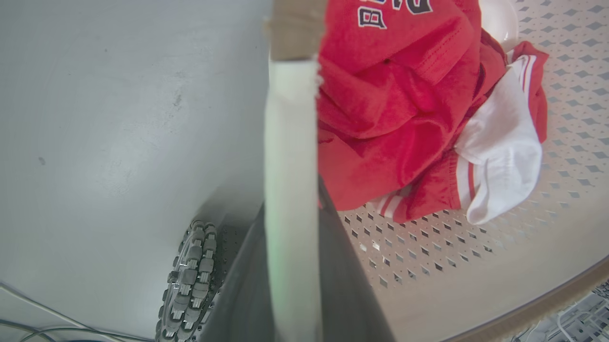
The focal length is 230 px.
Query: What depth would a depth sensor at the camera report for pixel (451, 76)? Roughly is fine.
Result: 18 centimeters
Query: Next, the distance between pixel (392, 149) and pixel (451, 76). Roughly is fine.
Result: 7 centimeters
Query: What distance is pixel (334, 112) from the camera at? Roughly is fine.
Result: 18 centimeters
